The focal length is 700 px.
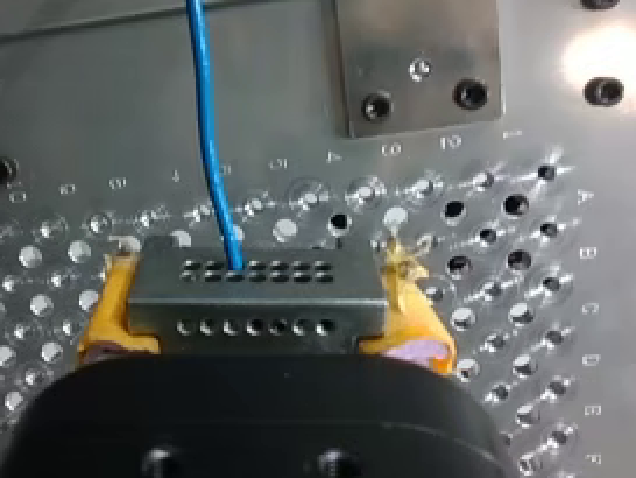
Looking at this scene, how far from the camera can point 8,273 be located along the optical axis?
0.905 feet

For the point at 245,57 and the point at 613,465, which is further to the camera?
the point at 613,465

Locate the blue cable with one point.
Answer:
[208, 103]

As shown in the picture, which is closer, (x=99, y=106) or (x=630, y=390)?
(x=99, y=106)

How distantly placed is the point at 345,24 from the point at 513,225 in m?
0.098

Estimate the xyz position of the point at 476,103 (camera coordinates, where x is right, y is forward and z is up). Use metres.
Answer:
(0.057, 0.261, 0.049)

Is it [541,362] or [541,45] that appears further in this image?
[541,362]

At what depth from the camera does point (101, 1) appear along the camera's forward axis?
0.831ft

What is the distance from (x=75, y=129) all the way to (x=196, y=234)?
61 mm

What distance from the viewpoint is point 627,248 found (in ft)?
0.893

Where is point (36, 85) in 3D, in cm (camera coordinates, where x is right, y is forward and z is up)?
(-10.6, 25.9, 5.8)

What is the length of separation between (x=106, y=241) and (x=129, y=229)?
0.42 inches

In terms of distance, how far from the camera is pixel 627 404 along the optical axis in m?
0.285

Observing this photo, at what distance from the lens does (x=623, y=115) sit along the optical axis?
0.262m

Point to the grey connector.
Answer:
(252,287)

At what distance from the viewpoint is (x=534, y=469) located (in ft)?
0.962

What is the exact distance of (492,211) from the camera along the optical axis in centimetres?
27.2

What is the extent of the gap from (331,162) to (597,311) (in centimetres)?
11.6

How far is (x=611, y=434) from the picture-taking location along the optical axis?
288 mm
